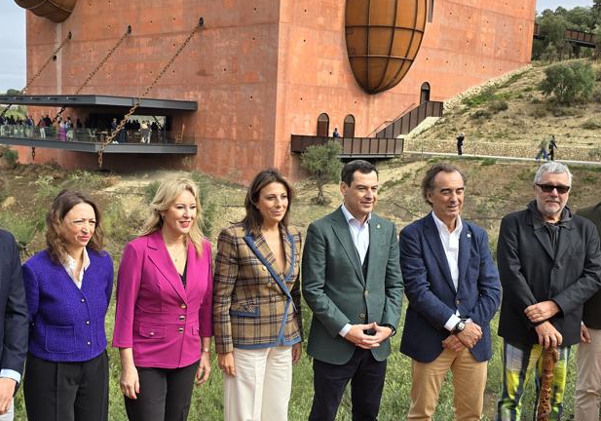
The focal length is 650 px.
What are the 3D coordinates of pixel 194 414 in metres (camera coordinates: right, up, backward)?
(-1.05, -1.99, -6.38)

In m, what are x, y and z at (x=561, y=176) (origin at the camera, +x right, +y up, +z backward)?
(1.67, 0.22, -4.32)

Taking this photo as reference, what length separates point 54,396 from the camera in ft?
10.3

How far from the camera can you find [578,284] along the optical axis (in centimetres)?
437

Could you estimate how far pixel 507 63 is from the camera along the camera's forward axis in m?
34.3

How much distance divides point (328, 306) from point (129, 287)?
1.18 meters

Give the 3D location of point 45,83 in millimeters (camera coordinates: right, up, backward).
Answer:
(-12660, 6312, -31590)

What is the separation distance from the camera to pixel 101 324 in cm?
327

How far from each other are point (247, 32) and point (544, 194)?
20541mm

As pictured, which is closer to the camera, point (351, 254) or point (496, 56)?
point (351, 254)

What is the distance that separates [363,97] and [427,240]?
73.8 feet

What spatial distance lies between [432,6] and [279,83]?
32.9 feet

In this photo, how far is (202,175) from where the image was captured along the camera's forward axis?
25121mm

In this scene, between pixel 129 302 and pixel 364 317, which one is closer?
pixel 129 302

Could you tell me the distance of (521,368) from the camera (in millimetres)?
4475

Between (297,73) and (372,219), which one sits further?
(297,73)

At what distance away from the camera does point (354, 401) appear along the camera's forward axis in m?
4.13

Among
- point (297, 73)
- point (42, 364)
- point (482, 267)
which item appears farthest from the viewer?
point (297, 73)

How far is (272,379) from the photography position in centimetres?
385

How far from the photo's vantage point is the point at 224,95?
24.4 m

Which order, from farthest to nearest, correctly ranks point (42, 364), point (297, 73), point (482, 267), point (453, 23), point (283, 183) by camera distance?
point (453, 23) → point (297, 73) → point (482, 267) → point (283, 183) → point (42, 364)

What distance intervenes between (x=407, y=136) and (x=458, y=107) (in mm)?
3994

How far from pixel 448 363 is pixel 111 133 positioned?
21887 millimetres
